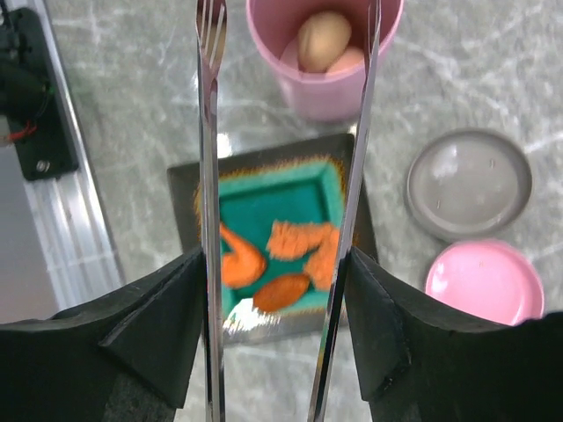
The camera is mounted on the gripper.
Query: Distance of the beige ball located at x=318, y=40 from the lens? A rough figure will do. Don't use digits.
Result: thirty-one centimetres
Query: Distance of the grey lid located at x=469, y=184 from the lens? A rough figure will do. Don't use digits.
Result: thirty-five centimetres
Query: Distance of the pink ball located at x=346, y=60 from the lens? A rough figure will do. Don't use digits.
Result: thirty-one centimetres
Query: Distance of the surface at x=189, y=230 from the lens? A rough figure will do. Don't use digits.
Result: thirty-eight centimetres
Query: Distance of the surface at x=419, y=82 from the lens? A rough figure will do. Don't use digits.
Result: thirty-seven centimetres
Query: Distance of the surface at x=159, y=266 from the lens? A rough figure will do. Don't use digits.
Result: forty-one centimetres
